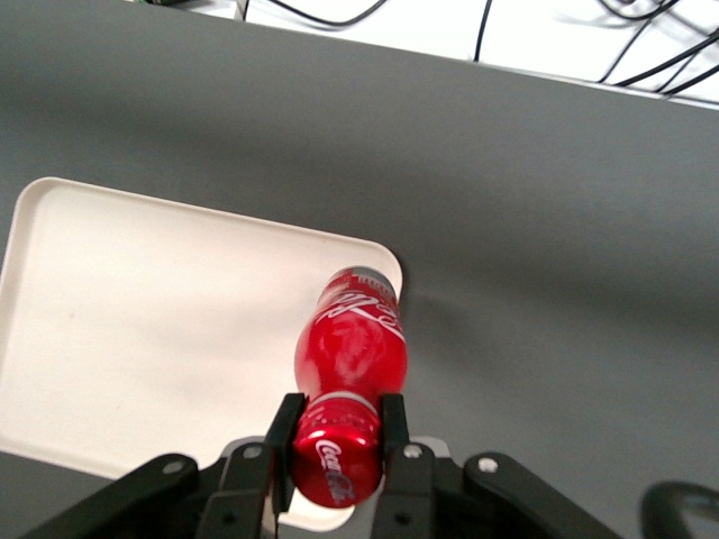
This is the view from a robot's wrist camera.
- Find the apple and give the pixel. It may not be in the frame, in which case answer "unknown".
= unknown
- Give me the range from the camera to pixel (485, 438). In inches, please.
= 15.3
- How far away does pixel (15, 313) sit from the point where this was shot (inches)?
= 16.4
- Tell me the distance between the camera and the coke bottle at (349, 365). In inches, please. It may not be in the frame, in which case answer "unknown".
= 5.7
